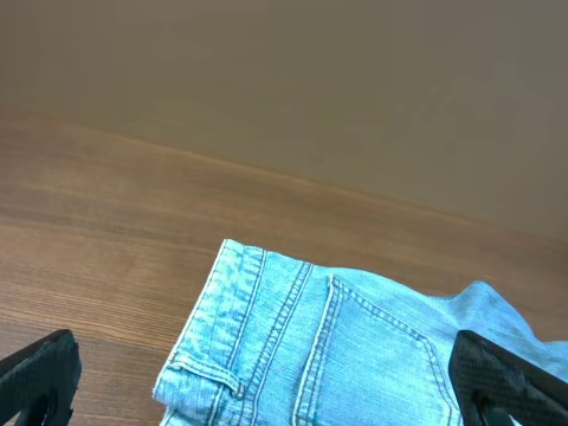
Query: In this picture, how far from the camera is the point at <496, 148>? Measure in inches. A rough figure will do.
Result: 24 inches
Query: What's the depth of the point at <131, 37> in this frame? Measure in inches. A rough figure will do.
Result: 20 inches
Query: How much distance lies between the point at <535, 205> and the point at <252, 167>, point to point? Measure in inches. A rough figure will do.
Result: 19 inches
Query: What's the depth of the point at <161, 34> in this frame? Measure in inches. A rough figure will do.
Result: 20 inches
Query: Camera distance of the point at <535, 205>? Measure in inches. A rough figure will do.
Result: 26 inches
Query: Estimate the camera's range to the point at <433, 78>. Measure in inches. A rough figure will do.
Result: 22 inches
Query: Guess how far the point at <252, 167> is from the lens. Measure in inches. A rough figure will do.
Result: 24 inches
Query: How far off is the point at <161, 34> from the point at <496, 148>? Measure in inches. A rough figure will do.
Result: 21 inches
